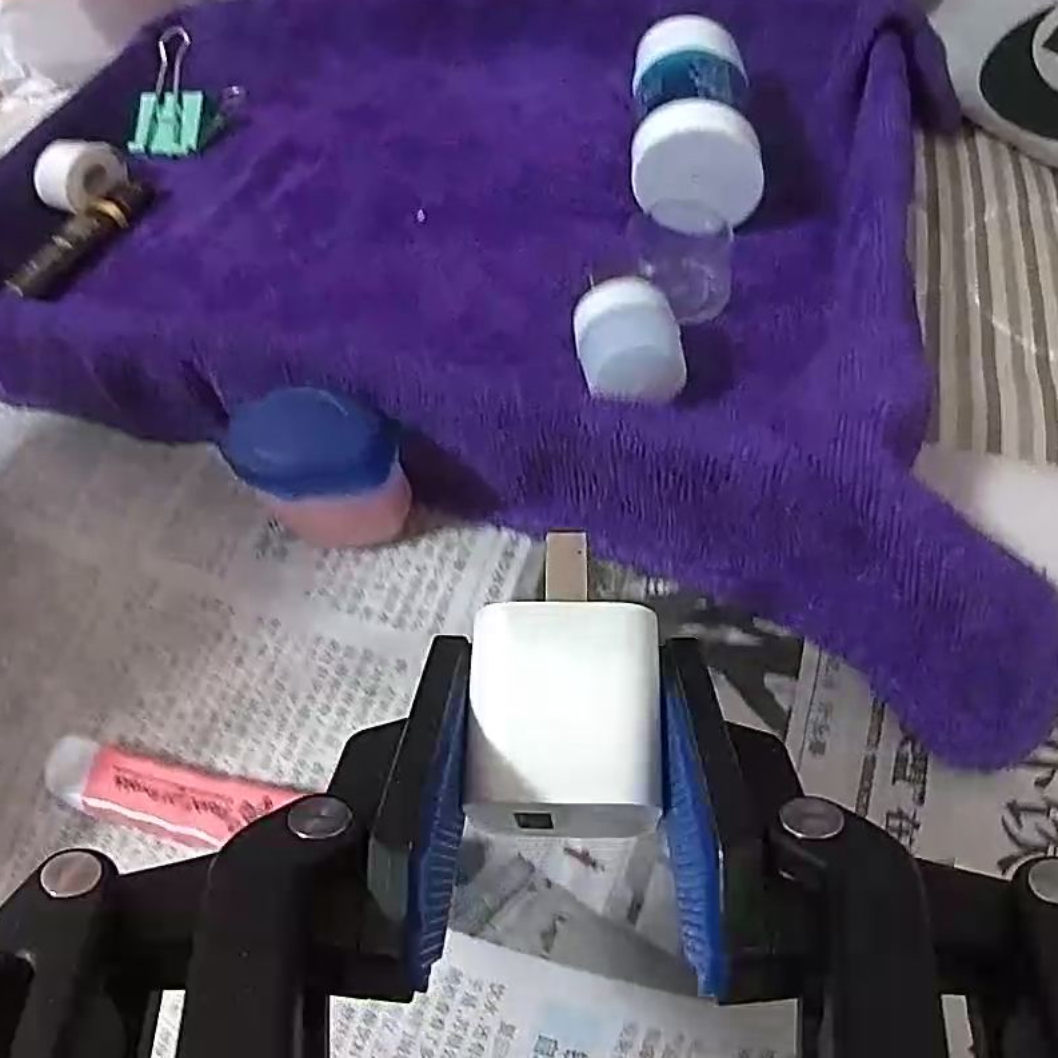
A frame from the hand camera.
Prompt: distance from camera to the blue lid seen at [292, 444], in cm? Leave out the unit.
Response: 15.6

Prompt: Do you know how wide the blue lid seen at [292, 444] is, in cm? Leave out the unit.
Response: 2.2

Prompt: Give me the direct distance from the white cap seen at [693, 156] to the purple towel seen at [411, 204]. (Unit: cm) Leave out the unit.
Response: 9.3

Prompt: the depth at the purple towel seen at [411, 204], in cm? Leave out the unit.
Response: 24.7

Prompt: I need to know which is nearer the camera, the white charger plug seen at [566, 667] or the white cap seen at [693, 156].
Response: white charger plug

